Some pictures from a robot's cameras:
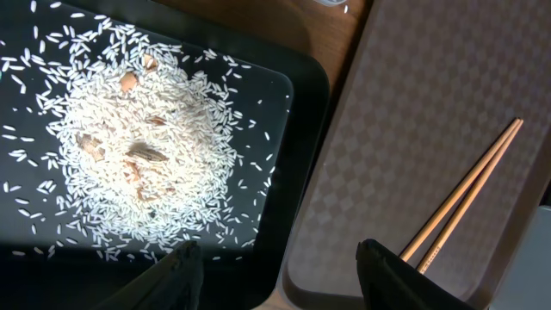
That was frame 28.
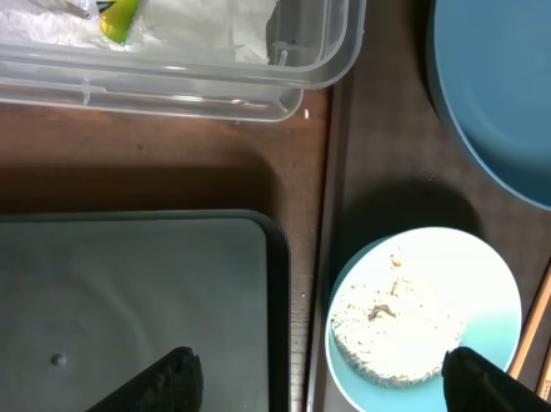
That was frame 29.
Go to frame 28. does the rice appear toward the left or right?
left
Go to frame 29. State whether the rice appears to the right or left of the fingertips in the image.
right
